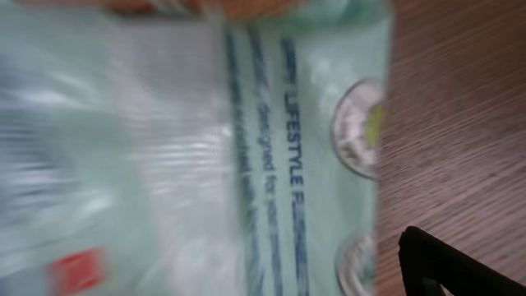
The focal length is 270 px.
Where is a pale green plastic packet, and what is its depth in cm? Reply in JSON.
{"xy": [307, 70], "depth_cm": 14.4}
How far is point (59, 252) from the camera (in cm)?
14.1
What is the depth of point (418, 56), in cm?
15.0
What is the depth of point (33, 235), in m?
0.138
